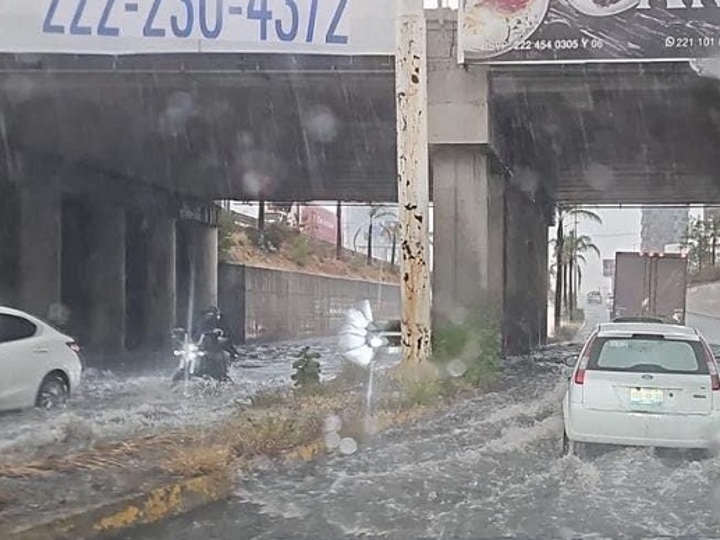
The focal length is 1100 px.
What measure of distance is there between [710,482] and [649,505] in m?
1.39

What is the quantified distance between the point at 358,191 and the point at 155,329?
799cm

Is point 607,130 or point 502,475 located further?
point 607,130

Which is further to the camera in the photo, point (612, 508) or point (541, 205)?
point (541, 205)

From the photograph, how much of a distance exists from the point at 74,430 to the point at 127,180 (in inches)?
774

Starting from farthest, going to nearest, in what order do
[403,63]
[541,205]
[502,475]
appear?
[541,205] → [403,63] → [502,475]

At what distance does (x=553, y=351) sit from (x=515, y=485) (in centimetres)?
2587

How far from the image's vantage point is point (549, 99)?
21.1 m

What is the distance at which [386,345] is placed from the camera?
1068 inches

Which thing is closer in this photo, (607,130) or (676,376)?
(676,376)

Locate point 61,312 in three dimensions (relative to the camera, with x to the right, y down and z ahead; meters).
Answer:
(-7.86, 1.12, 29.57)

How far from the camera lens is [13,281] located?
2782cm

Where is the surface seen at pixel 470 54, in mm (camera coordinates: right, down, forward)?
(1850, -3617, 18488)

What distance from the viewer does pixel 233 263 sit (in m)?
44.4

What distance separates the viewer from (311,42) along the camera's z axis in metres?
18.2

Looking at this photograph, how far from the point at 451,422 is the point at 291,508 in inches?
234

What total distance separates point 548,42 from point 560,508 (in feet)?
35.7

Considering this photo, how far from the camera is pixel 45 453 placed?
1048 cm

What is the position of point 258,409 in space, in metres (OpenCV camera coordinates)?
(-1.28, 1.77, 13.99)

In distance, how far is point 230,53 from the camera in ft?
60.7

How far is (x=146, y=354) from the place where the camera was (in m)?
32.1

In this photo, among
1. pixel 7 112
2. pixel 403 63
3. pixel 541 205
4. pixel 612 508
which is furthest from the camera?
pixel 541 205

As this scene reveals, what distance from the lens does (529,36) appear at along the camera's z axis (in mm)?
18126
